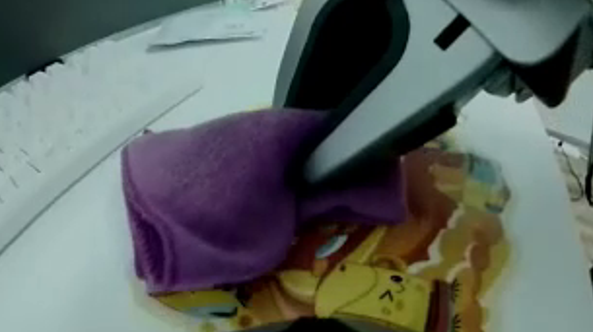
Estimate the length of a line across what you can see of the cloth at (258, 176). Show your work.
Physical size ≈ 7.3 cm
Endpoints: (244, 113), (278, 264)
Size in pixels = √((278 − 244)² + (264 − 113)²) = 155 px
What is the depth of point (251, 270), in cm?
12.3
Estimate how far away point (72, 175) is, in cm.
16.3
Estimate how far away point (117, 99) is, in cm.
20.2
